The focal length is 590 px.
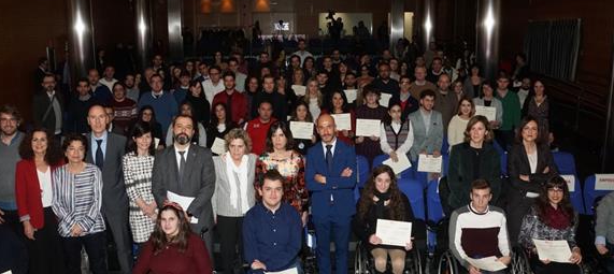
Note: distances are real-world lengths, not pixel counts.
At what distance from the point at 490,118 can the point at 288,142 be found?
3.82 meters

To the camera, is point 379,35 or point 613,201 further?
point 379,35

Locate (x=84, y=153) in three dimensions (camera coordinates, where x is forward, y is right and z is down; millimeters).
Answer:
(5280, -1994, 145)

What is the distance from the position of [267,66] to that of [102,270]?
22.7ft

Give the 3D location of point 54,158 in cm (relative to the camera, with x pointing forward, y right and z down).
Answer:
(533, -229, 19)

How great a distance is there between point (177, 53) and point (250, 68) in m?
10.5

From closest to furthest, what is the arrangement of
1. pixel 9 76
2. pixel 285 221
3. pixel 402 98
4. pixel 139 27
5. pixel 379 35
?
pixel 285 221 < pixel 402 98 < pixel 9 76 < pixel 139 27 < pixel 379 35

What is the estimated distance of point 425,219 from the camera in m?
6.64

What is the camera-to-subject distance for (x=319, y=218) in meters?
5.90

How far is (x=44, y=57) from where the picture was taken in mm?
13564

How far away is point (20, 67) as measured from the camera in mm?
13519

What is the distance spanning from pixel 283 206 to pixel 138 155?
1520mm

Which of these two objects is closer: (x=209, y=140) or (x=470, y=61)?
(x=209, y=140)

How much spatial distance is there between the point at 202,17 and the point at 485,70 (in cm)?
1819

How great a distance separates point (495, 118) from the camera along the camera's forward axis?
28.1ft

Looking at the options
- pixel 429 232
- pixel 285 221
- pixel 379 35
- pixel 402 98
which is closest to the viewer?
pixel 285 221

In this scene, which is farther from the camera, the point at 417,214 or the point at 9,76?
the point at 9,76

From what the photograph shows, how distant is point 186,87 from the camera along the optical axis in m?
9.86

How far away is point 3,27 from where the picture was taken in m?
12.8

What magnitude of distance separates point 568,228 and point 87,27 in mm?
9623

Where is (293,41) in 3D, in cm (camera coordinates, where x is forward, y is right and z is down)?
(2416, -57, -389)

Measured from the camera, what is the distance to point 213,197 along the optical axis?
19.3 ft

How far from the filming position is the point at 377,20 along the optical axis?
93.0 ft
